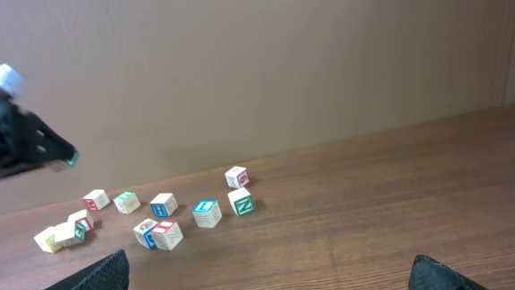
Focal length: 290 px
- If the airplane cube at pixel <163, 203> were removed, would the number of items to the right of the gripper, from the camera's view, go down?
= no
- Would the airplane cube at pixel <163, 203> appear on the left or right if this photo were shown unmirrored?
= left
- When packing items in order from the camera's right side to its left side, would the gripper be packed after the pale wooden cube at pixel <167, 234>?
= no
